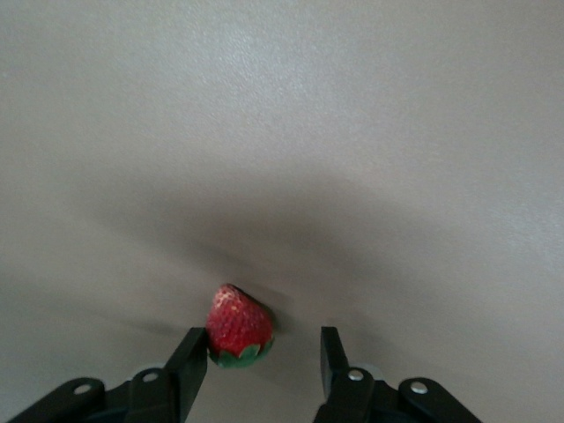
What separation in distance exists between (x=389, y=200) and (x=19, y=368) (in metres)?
0.206

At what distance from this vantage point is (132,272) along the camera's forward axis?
0.166 metres

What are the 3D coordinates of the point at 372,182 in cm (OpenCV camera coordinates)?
(4.1, -1.5, 15.9)

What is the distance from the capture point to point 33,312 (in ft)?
0.556

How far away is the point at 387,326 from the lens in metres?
0.174

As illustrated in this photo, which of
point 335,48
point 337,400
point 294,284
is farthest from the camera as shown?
point 294,284

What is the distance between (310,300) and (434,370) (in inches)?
3.05

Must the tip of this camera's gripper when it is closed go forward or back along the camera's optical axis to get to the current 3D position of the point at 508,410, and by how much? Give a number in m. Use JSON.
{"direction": "forward", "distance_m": 0.020}

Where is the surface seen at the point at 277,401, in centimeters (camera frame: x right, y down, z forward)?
(-0.4, 9.9, 18.1)

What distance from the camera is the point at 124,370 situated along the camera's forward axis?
0.177 m

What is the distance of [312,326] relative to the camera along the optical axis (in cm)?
17.3

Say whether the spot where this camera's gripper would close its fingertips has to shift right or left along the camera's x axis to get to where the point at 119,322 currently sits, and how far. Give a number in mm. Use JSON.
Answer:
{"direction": "left", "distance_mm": 73}

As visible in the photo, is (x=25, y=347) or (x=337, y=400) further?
(x=25, y=347)

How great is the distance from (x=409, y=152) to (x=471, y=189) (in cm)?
3.5

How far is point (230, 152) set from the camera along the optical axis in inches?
6.12

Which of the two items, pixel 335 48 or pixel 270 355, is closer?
pixel 335 48

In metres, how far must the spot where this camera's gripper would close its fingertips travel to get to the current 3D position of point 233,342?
0.023

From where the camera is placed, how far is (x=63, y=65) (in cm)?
14.7

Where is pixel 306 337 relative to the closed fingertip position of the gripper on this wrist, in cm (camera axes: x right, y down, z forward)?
(2.1, 0.0, 1.0)

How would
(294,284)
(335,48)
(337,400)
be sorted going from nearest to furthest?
1. (337,400)
2. (335,48)
3. (294,284)

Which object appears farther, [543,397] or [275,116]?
[543,397]

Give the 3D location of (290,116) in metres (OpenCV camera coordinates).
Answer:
(0.002, -0.044, 0.153)

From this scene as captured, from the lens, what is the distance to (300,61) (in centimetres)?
14.8

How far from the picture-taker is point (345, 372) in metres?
0.117

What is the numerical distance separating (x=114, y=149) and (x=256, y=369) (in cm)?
12.9

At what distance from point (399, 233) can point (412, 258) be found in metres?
0.015

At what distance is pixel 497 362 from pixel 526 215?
80 millimetres
